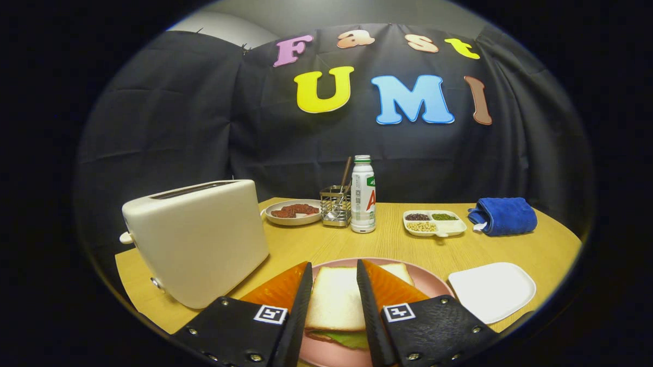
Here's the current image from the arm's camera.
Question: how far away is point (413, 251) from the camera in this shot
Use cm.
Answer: 29.5 centimeters

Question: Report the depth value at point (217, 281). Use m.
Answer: 0.169 meters

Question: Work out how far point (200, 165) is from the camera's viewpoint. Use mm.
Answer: 780 millimeters

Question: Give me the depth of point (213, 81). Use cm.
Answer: 73.1 centimeters

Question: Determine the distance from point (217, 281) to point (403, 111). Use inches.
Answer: 34.1 inches

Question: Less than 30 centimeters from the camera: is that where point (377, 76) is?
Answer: No

